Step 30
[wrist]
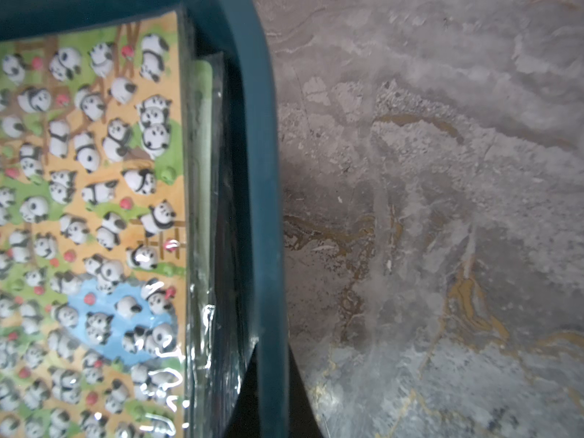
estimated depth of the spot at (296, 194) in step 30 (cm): 13
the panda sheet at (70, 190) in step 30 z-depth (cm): 8
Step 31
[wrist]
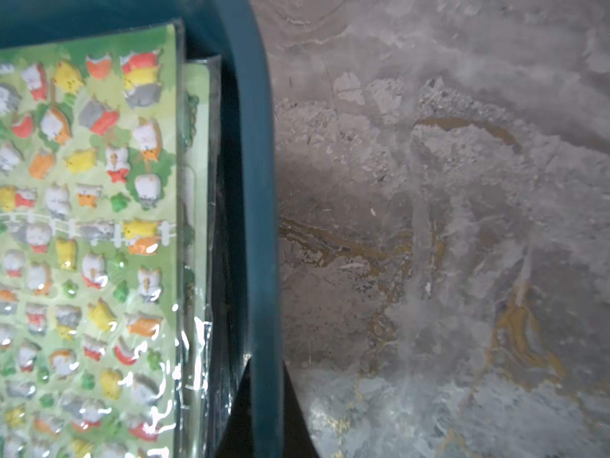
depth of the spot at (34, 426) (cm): 8
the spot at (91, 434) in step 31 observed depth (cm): 8
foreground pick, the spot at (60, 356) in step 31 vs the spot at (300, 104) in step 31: spot at (60, 356) in step 31
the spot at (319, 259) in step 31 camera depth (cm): 13
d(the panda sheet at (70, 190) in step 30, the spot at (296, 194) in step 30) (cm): 10
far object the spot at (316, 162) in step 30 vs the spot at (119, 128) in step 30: spot at (316, 162) in step 30
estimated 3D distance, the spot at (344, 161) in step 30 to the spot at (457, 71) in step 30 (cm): 6
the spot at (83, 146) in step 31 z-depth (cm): 7
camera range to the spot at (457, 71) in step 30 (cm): 12
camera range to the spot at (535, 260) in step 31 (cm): 12
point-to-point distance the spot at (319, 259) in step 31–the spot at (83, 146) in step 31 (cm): 10
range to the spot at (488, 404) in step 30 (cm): 12
